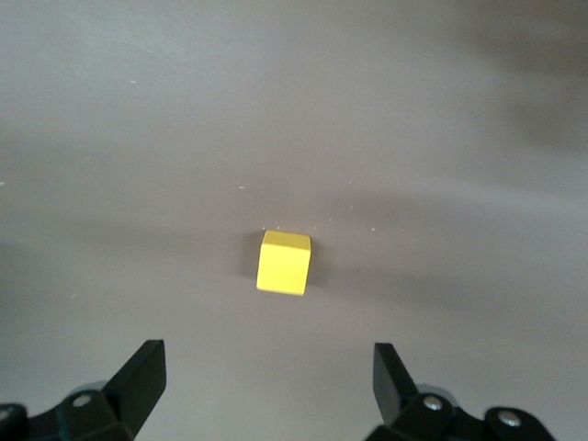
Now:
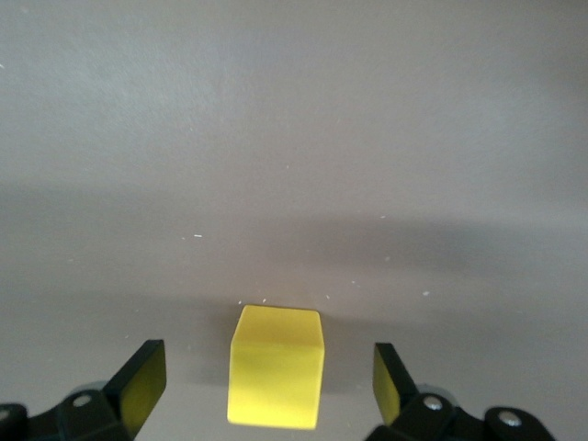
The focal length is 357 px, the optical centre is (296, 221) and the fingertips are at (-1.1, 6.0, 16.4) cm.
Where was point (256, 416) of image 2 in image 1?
[272, 286]
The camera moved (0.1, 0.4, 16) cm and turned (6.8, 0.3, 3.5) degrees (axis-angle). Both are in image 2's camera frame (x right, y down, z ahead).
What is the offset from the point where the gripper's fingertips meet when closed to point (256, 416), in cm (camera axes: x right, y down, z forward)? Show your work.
Match in image 1: (272, 286)
Lens distortion: small
Without the rotation = (272, 286) rotated by (-6.8, -0.3, -3.5) degrees = (275, 332)
Disparity in y = 332 - 416 = -84 px
Pixels from centre = 332 - 221 = 111 px
Depth = (focal length × move down - pixels from centre × move ahead) / disparity = (357 × 0.4 - 111 × 16) / (-84) = (142.8 - 1776) / (-84) = -1633.2 / (-84) = 19.4 cm
Right of the camera = (x - centre x) × depth / focal length = (256 - 296) × 19.4 / 357 = -2.2 cm
Down from the camera = (y - centre y) × depth / focal length = (416 - 221) × 19.4 / 357 = 10.6 cm
Offset = (right, down, depth) - fingertips = (-2.2, 10.6, 19.4) - (-1.1, 6.0, 16.4) = (-1.1, 4.6, 3.0) cm
Is that point where the fingertips would close? no
